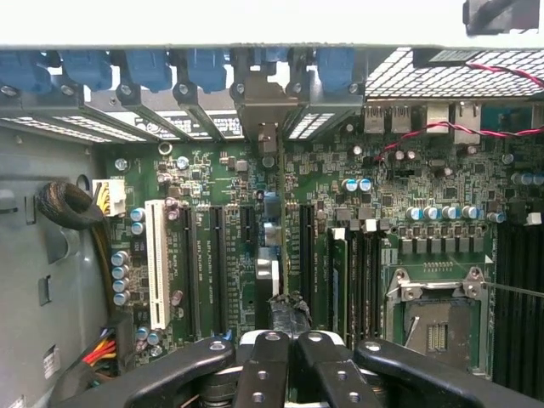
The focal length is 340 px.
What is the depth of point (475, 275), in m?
0.24
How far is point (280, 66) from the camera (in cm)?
12.0
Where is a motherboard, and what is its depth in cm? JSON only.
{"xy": [378, 234], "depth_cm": 22.8}
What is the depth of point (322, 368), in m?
0.09
